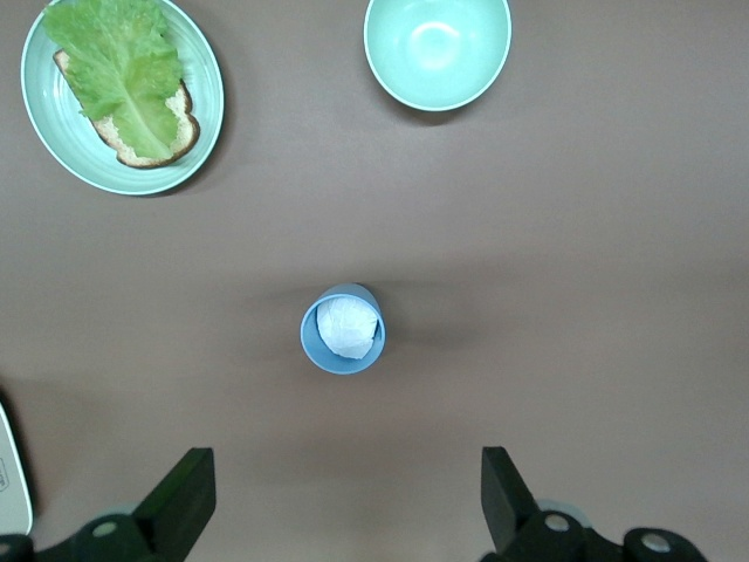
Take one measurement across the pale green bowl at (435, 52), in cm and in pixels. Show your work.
Physical span ≈ 13.0 cm
Edges: (366, 55), (507, 55)
Span in pixels = 507 − 366 = 141 px
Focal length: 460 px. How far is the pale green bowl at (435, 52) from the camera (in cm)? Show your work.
Distance from the camera = focal length × physical span ÷ span in pixels = 460 × 13.0 ÷ 141 = 42.4 cm
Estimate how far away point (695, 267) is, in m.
0.515
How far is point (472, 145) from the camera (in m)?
0.485
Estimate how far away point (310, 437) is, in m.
0.563
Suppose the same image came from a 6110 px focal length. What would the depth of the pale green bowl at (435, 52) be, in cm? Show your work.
Distance from the camera = focal length × physical span ÷ span in pixels = 6110 × 13.0 ÷ 141 = 563.3 cm
